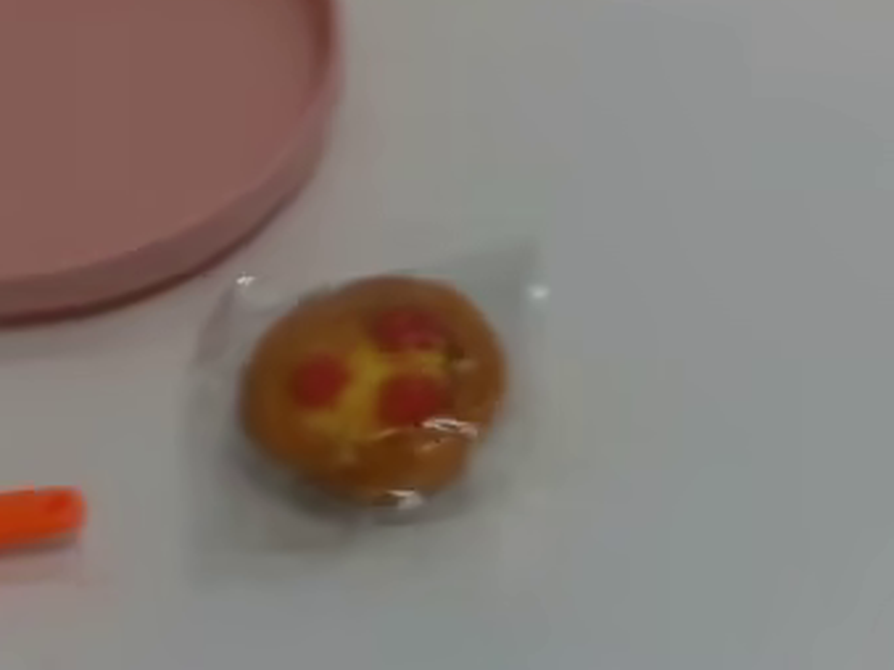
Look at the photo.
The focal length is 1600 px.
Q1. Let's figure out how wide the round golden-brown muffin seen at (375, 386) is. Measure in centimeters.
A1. 7.0 cm

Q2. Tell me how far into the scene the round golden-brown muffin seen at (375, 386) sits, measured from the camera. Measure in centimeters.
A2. 44.4 cm

